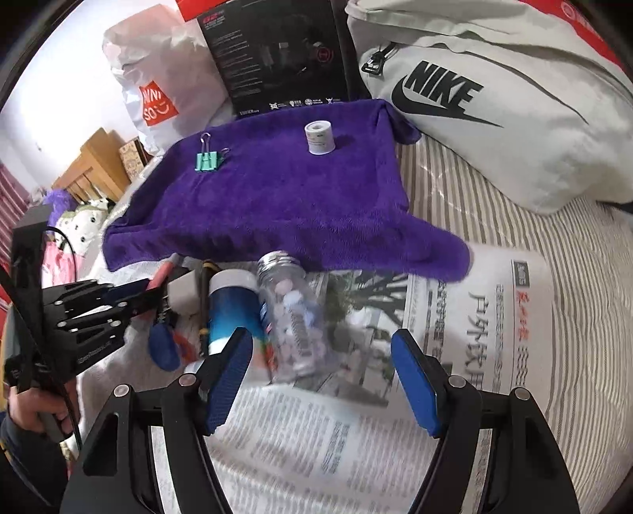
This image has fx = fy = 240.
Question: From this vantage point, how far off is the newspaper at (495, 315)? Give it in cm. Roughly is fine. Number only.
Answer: 13

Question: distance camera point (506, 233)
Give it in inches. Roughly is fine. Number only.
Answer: 6

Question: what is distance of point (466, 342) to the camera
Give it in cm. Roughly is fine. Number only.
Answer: 13

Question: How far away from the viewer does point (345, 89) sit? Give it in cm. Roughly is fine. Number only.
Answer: 29

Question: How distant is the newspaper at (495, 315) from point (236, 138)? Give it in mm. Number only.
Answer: 365

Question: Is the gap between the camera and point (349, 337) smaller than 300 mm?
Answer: Yes

